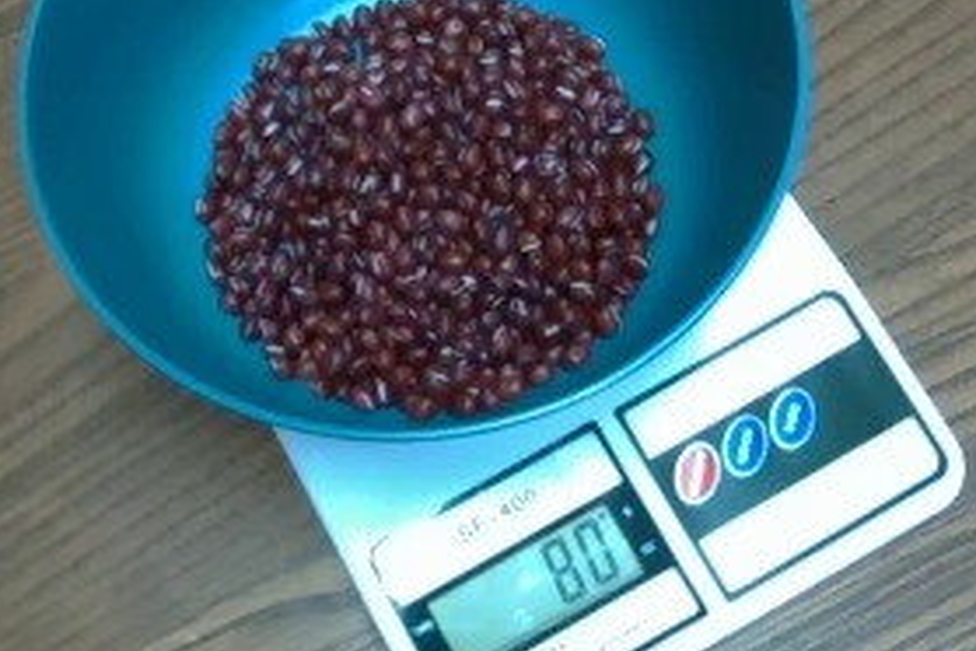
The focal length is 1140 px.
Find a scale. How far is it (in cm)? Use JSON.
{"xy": [568, 547], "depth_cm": 28.8}
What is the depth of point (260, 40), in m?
0.309
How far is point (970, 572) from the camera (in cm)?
29.5
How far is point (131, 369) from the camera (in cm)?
33.3
